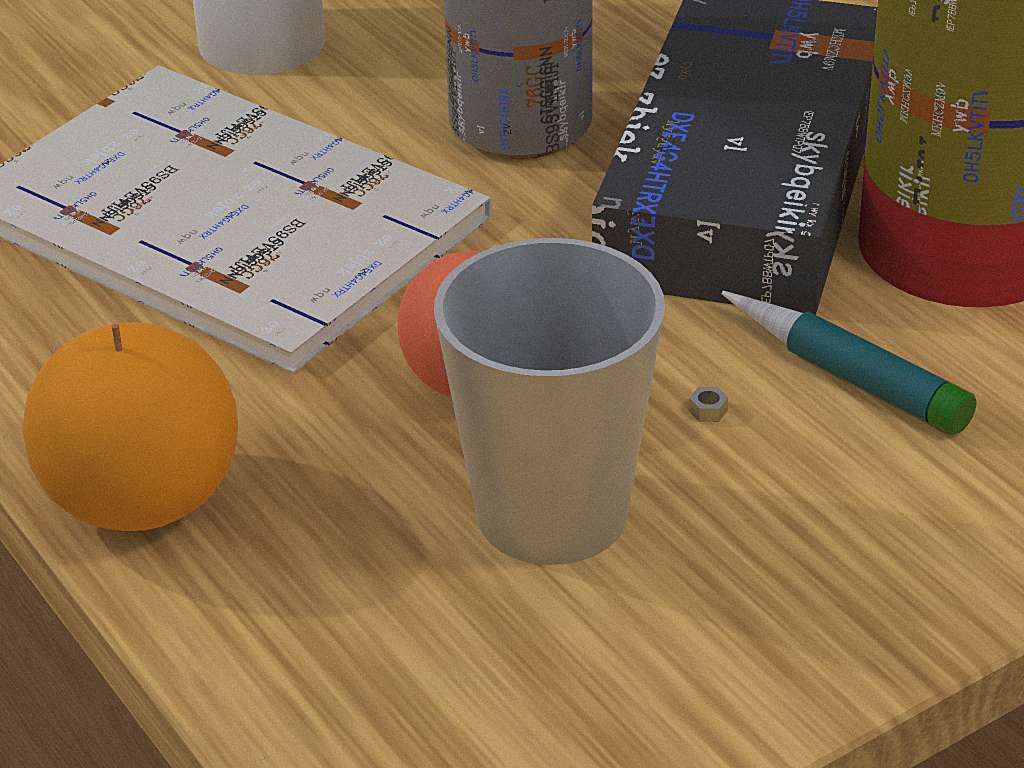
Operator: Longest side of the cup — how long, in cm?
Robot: 11.3 cm
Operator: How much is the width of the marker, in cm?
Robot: 1.7 cm
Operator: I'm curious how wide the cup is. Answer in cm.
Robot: 6.8 cm
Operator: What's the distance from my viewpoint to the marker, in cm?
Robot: 89.2 cm
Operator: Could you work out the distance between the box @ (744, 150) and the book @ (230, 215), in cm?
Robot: 21.5 cm
